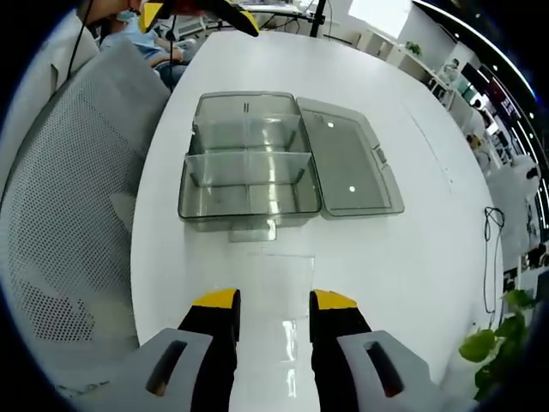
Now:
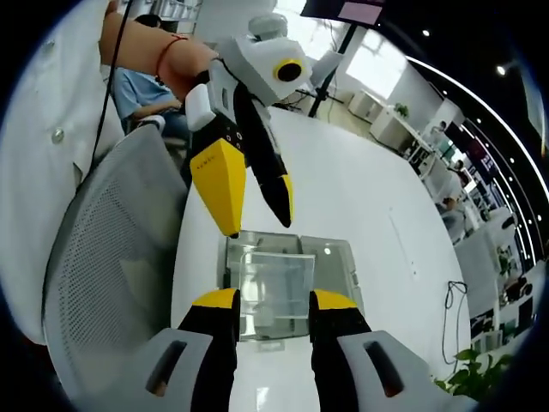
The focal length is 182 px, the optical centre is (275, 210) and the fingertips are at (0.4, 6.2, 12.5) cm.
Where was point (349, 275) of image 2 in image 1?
[372, 150]
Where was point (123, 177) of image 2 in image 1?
[98, 81]
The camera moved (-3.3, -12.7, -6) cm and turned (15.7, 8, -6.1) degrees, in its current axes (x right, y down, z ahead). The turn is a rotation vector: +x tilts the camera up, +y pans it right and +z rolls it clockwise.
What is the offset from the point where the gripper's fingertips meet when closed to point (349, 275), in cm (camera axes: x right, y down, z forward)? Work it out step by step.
Same point in image 1: (372, 150)
Lens distortion: too large to triangulate
Depth by eye ≈ 30.4 cm
Right of the camera ≈ 13.9 cm
Down from the camera ≈ 12.2 cm
Offset = (right, down, depth) − fingertips = (13.9, 12.2, 30.4) − (0.4, 6.2, 12.5) = (13.5, 6.0, 17.9) cm
Between the fingers? no
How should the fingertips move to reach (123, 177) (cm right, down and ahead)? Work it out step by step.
Same point in image 1: (98, 81)
Lens distortion: too large to triangulate
Depth by eye ≈ 17.9 cm
Right of the camera ≈ -20.3 cm
Down from the camera ≈ -4.4 cm
Offset = (right, down, depth) − fingertips = (-20.3, -4.4, 17.9) − (0.4, 6.2, 12.5) = (-20.7, -10.6, 5.4) cm
Between the fingers? no
